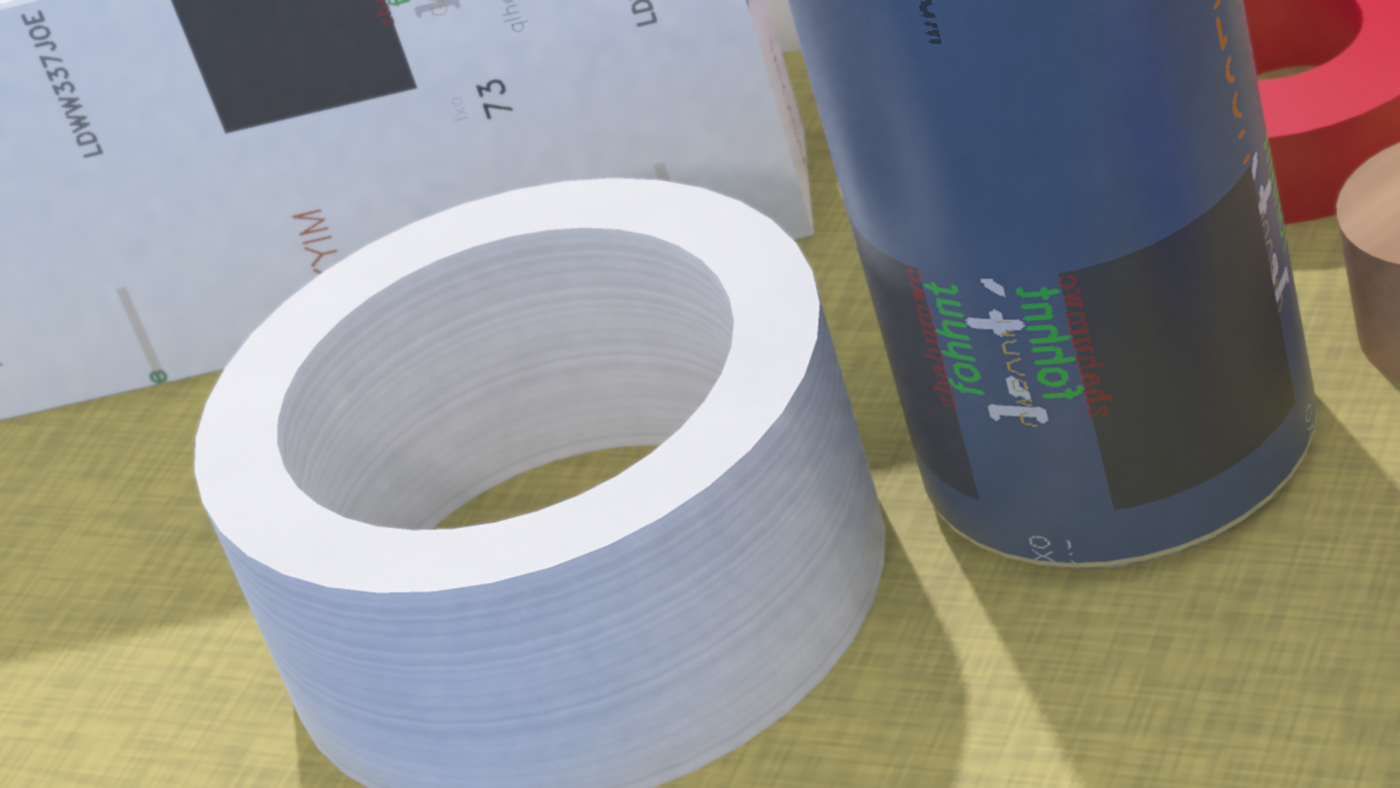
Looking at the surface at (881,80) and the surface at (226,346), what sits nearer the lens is the surface at (881,80).
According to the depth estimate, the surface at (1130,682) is 20.2 inches from the camera.
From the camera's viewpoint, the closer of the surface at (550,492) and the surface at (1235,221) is the surface at (1235,221).
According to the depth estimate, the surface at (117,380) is 25.3 inches from the camera.
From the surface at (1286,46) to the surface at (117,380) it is 9.1 inches.
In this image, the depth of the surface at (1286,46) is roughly 24.8 inches.
